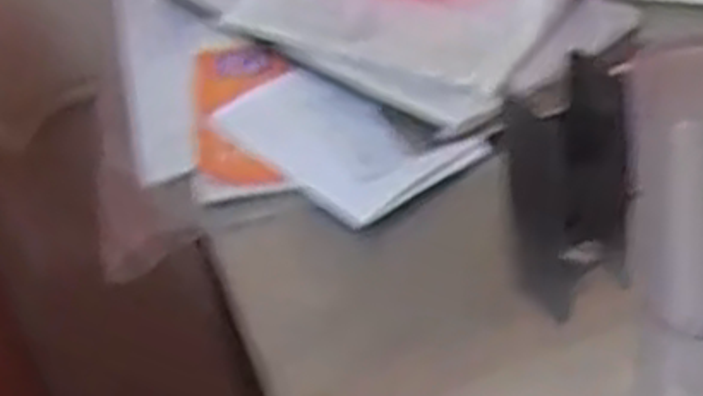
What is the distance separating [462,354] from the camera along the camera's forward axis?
77.4cm

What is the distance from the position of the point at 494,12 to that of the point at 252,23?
167 millimetres

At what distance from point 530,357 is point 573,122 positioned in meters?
0.15

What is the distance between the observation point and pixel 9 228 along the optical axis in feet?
3.84

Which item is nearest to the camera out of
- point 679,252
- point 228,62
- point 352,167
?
point 679,252

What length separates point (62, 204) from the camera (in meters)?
1.19

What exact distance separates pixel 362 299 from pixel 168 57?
0.802 feet

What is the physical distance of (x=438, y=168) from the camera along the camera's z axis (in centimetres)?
76.0

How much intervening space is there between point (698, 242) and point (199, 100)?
0.36 meters

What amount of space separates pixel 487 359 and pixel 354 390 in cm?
8.5

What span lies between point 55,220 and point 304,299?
50.3cm

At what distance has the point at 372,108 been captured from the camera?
2.648ft

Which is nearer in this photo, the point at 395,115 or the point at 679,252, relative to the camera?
the point at 679,252

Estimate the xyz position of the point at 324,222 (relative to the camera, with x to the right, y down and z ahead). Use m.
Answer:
(-0.015, 0.014, 0.749)

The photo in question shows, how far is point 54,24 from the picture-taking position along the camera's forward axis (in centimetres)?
113.7

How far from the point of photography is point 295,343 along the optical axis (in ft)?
2.48

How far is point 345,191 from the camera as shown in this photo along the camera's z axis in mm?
756

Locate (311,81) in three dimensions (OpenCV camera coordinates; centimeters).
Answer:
(-2.5, -7.6, 83.3)

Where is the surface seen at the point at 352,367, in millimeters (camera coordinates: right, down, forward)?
(1, 104, 767)

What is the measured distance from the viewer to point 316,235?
2.456ft

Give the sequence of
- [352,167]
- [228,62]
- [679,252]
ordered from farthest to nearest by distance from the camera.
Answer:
[228,62] > [352,167] > [679,252]
